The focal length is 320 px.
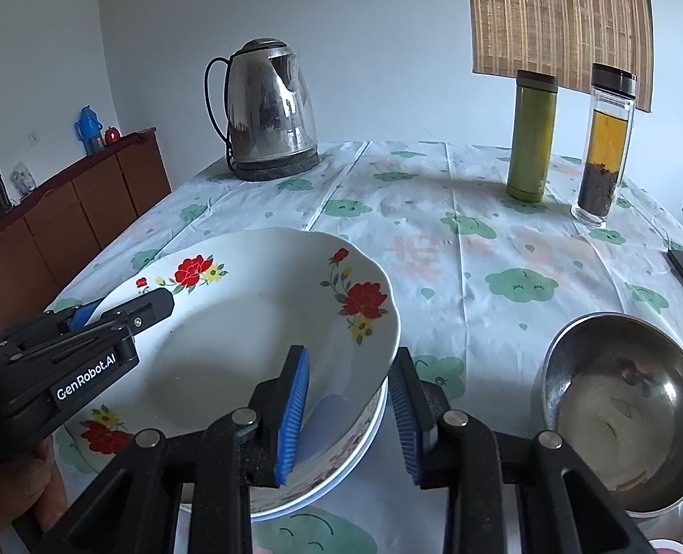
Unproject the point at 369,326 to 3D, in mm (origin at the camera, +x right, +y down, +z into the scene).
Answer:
(12, 21, 134)

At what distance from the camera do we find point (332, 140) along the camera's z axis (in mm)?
1735

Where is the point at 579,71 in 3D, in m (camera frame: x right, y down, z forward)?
(1.282, -1.106, 1.116)

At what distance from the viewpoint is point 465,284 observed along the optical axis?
0.889 ft

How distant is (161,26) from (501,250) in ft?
7.857

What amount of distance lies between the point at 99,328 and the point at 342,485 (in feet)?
0.475

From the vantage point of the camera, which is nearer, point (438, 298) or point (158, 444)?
point (158, 444)

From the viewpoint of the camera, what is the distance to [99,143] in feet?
5.557

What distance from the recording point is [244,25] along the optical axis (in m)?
1.371

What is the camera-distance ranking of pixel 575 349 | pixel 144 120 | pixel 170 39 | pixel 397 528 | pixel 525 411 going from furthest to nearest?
pixel 144 120 → pixel 170 39 → pixel 525 411 → pixel 575 349 → pixel 397 528

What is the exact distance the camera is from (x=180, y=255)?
201 millimetres

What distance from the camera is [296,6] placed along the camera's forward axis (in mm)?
1260

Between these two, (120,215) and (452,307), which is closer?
(452,307)

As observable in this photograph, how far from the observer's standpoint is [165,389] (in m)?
0.154

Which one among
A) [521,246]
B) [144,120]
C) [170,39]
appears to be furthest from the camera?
[144,120]

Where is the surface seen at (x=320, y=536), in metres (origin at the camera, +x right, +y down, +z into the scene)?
(-0.011, 0.134, 0.126)

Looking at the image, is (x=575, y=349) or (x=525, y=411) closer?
(x=575, y=349)

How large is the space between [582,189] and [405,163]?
0.978ft

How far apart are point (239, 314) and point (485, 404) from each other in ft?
0.538

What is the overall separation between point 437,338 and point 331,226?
19.4cm

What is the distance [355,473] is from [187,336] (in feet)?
0.423

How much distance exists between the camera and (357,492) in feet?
0.478

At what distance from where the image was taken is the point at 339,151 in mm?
616
